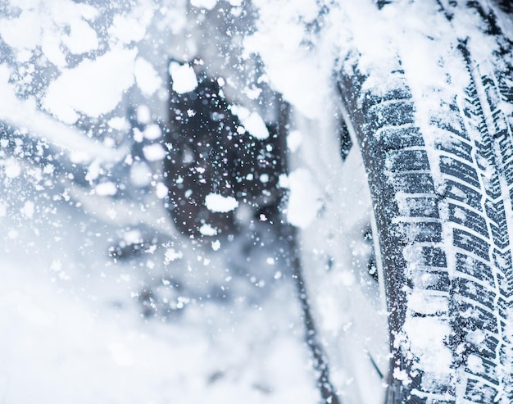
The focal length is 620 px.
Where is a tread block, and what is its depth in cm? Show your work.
Pixel: (390, 115)
Endpoints: (365, 119), (414, 110)
Apparent size = √((414 − 365)² + (119 − 110)²) = 50 px
Physical size ≈ 3.3 cm
Depth = focal length × physical size ÷ apparent size = 620 × 3.3 ÷ 50 = 40.9 cm
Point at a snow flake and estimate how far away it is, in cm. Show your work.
Pixel: (220, 203)
Endpoints: (205, 201), (238, 205)
Apparent size = √((238 − 205)² + (205 − 201)²) = 33 px
Physical size ≈ 2.7 cm
Depth = focal length × physical size ÷ apparent size = 620 × 2.7 ÷ 33 = 50.7 cm
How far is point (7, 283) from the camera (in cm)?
49.5
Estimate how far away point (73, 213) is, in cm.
48.7
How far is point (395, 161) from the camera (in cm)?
40.5
